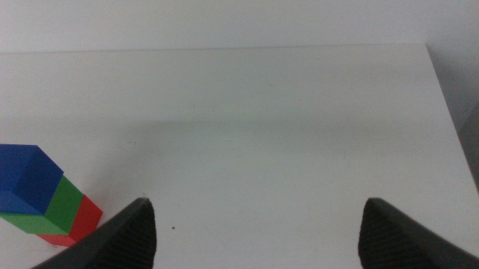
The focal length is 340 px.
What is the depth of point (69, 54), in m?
0.647
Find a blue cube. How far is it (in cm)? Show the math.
Position in the image: (31, 172)
Endpoints: (31, 145), (31, 214)
Apparent size = 214 - 145 = 69 px
True size ≈ 6.4 cm
Distance from the camera = focal length · true size / apparent size = 340 · 6.4 / 69 = 31.5 cm
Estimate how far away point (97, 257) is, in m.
0.078
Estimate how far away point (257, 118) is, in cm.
50.5
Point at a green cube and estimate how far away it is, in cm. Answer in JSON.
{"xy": [52, 223], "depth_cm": 33.5}
